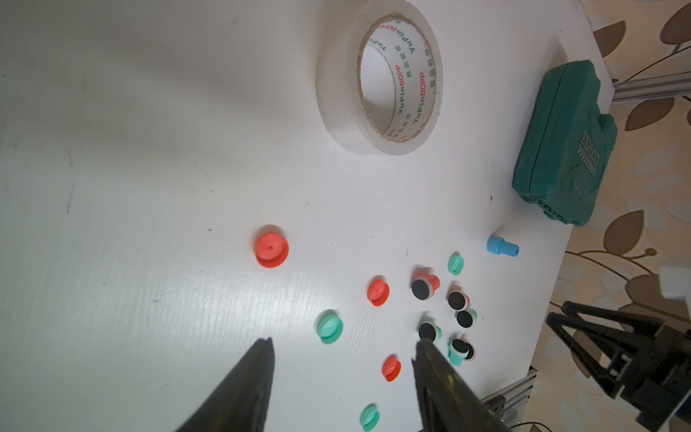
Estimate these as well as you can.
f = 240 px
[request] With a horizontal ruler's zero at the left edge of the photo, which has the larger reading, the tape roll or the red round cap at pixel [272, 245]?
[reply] the tape roll
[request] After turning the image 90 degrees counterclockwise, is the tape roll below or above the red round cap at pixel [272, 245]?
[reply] above
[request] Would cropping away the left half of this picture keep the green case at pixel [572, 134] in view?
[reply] yes
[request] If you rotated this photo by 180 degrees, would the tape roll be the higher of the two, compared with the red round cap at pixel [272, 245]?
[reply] no
